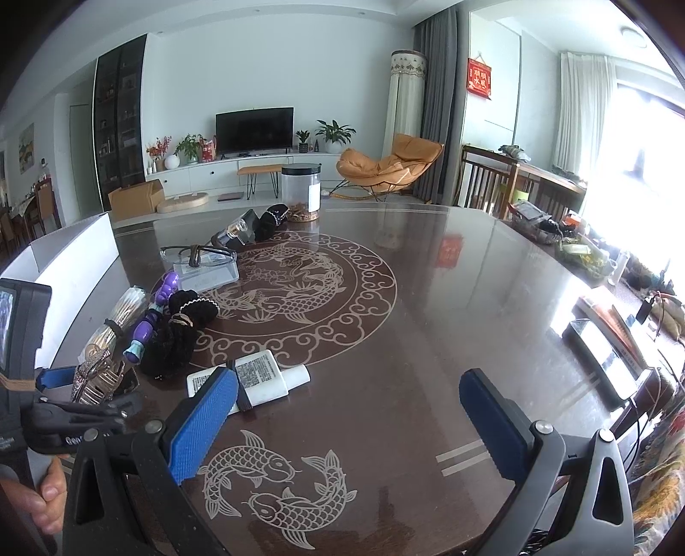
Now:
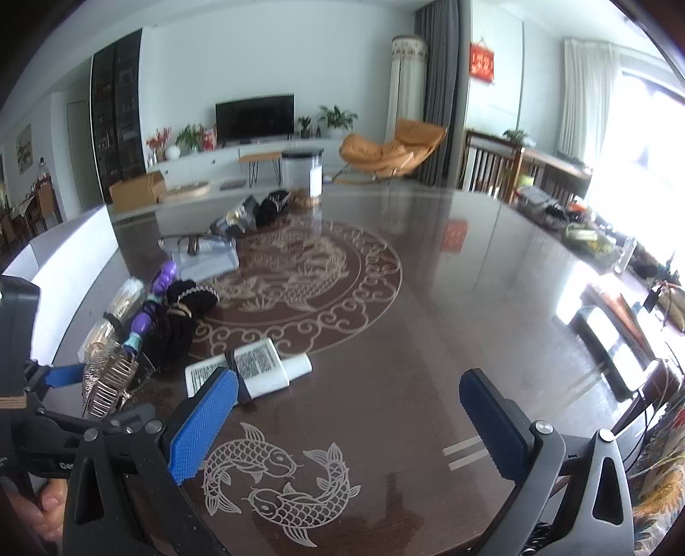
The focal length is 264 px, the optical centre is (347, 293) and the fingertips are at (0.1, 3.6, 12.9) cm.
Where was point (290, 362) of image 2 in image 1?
[289, 372]
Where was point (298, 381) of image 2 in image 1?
[296, 390]
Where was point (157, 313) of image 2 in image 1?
[159, 322]
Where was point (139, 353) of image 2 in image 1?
[141, 360]
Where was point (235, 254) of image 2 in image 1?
[235, 266]
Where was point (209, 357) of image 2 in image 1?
[210, 366]
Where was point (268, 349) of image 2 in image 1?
[268, 360]
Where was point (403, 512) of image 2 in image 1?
[395, 520]
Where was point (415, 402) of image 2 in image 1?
[408, 413]
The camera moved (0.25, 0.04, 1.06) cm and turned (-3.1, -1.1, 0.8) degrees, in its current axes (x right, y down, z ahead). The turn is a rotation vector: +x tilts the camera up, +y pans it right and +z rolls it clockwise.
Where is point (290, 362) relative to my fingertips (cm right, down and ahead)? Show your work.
Match in image 1: (289, 372)
Lens distortion: small
Corrected for the turn = (289, 372) rotated by (3.1, 1.1, -0.8) degrees = (296, 357)
Shift in x = 296 - 290 = 6 px, too small to triangulate
Estimated depth: about 20.6 cm
Right of the camera: about -4.6 cm
Down from the camera: about 5.6 cm
Offset = (right, down, depth) - fingertips = (-4.6, 5.6, 20.6) - (0.1, 3.6, 12.9) = (-4.7, 2.0, 7.7) cm
Between the fingers? no
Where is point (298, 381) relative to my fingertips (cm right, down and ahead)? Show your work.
Match in image 1: (296, 390)
Lens distortion: small
Corrected for the turn = (296, 390) rotated by (3.1, 1.1, -0.8) degrees = (303, 374)
Shift in y = 374 - 381 = -7 px, too small to triangulate
Estimated depth: about 21.1 cm
Right of the camera: about -4.1 cm
Down from the camera: about 7.4 cm
Offset = (right, down, depth) - fingertips = (-4.1, 7.4, 21.1) - (0.1, 3.6, 12.9) = (-4.2, 3.8, 8.2) cm
Between the fingers? no
